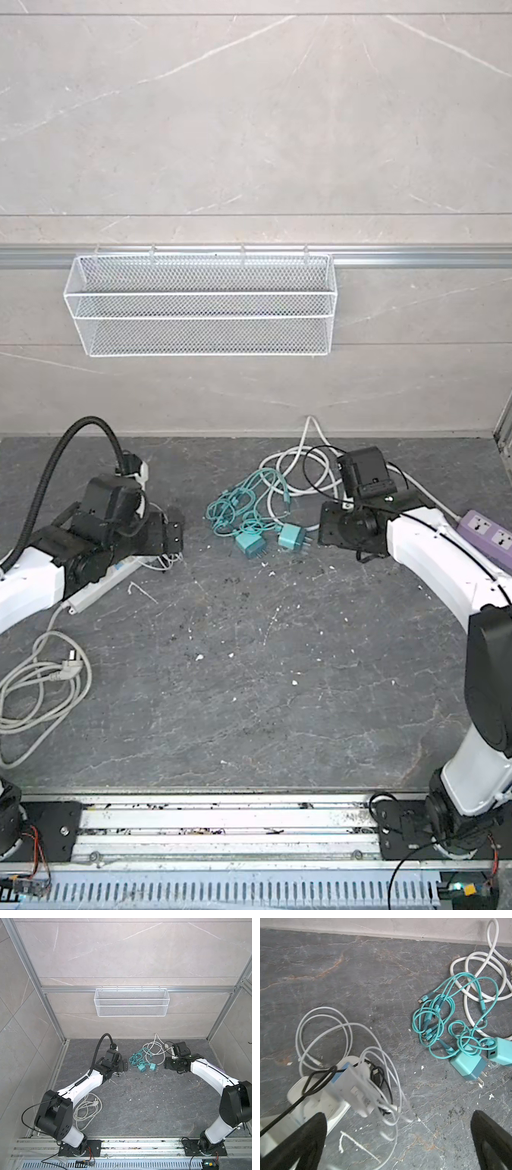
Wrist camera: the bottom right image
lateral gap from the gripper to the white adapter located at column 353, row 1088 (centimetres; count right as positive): -4.9
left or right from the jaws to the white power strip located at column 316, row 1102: left
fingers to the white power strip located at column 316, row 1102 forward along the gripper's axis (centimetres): 4.3
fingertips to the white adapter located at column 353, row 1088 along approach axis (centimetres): 6.0
